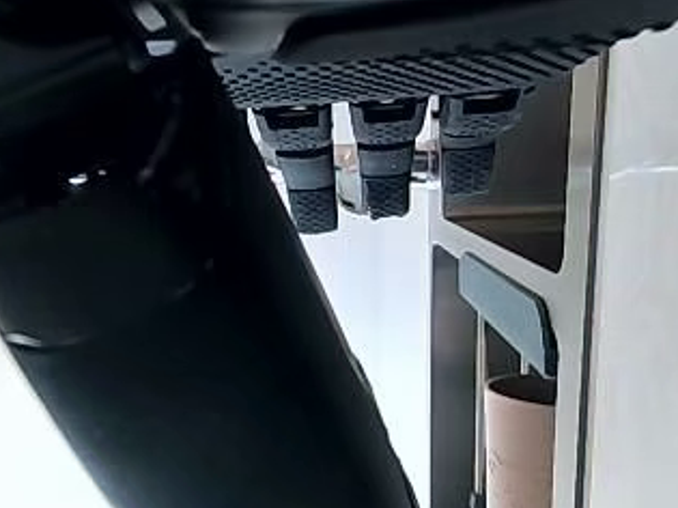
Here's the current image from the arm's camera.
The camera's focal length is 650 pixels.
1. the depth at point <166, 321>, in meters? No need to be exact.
About 0.05 meters.
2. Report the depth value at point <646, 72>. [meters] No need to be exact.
About 0.21 meters.
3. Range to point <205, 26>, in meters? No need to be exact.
About 0.05 meters.
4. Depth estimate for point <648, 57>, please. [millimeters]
About 204 millimeters.
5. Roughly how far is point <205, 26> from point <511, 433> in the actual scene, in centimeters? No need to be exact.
About 34 centimeters.
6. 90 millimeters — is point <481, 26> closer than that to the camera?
Yes.
